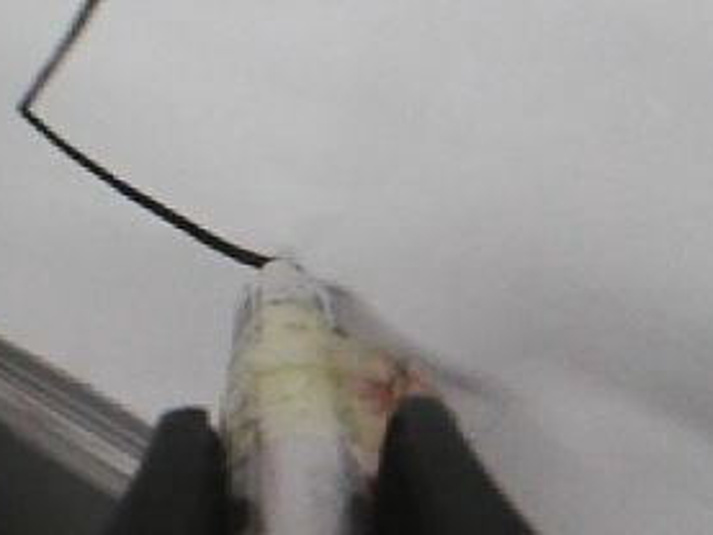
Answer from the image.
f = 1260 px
Operator: What's the camera's distance to the marker at (x=302, y=441)?
Robot: 4.5 inches
Operator: What's the distance to the surface at (x=73, y=86) from the camera position?
Robot: 8.5 inches
Operator: Who's closer to the camera, the surface at (x=289, y=428) or the surface at (x=91, y=245)?
Robot: the surface at (x=289, y=428)
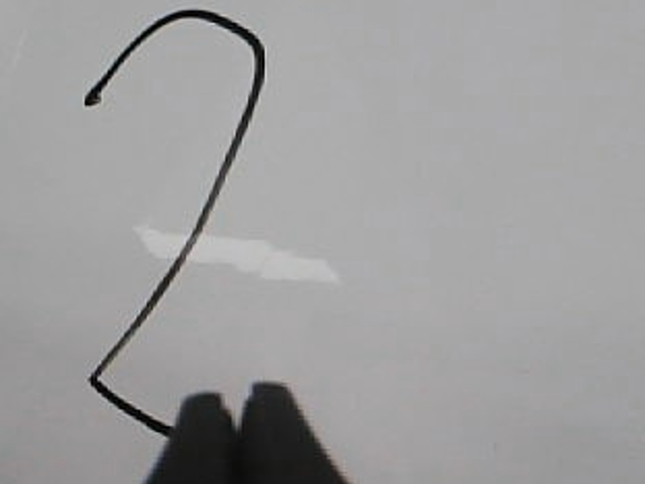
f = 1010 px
Operator: What's the camera's distance to the whiteboard at (x=563, y=87)?
Robot: 9.7 inches
Operator: What's the distance to the surface at (x=182, y=187) from the camera position?
Robot: 11.6 inches
Operator: Who's closer to the camera, the surface at (x=199, y=58) or the surface at (x=534, y=21)?
Robot: the surface at (x=534, y=21)
